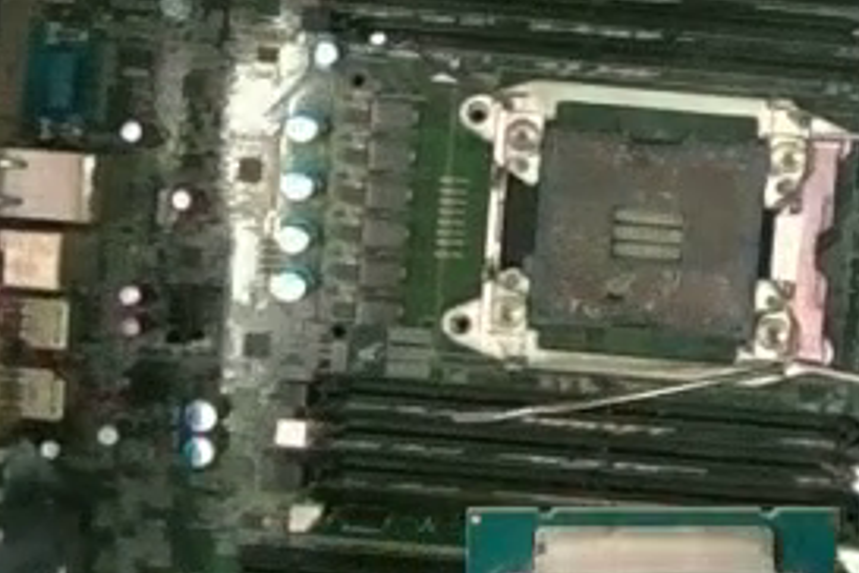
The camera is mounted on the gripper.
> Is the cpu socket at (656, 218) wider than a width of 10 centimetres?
nope
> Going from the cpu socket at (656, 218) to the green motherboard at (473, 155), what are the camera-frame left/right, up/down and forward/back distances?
left: 4.8 centimetres, up: 1.7 centimetres, forward: 0.3 centimetres
